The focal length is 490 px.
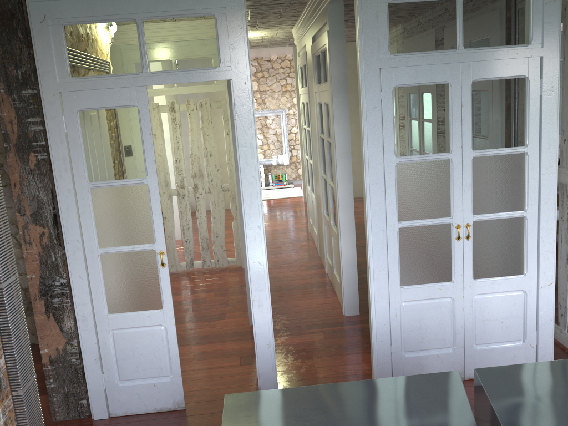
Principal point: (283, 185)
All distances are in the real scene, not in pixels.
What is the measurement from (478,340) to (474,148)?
1.34 meters

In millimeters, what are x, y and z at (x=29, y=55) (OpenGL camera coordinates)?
(-1516, 774, -2928)

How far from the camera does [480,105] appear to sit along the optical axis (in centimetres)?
314

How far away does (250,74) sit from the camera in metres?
3.01

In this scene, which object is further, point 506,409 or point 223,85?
point 223,85

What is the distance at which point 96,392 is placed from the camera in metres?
3.29

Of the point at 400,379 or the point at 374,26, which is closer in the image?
the point at 400,379

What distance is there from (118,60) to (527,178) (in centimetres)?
271

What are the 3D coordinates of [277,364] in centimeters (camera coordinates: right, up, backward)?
(-5, -140, -385)

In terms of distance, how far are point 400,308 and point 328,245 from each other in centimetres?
221

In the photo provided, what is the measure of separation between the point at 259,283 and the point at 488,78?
1968mm

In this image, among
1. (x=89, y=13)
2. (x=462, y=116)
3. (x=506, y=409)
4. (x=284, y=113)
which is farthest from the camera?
(x=284, y=113)

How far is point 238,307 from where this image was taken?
16.3 ft

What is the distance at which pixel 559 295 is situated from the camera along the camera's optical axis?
377 centimetres

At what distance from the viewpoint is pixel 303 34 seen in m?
5.96

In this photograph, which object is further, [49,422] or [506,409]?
[49,422]

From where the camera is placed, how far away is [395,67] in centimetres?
305

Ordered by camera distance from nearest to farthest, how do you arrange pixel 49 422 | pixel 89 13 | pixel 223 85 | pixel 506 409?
pixel 506 409, pixel 89 13, pixel 49 422, pixel 223 85

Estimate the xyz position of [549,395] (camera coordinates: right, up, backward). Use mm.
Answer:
(1177, -932, -2178)

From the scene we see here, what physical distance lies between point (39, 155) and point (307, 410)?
217cm

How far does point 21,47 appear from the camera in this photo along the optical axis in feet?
9.57

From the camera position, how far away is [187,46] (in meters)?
2.97

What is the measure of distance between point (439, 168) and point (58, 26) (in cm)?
250
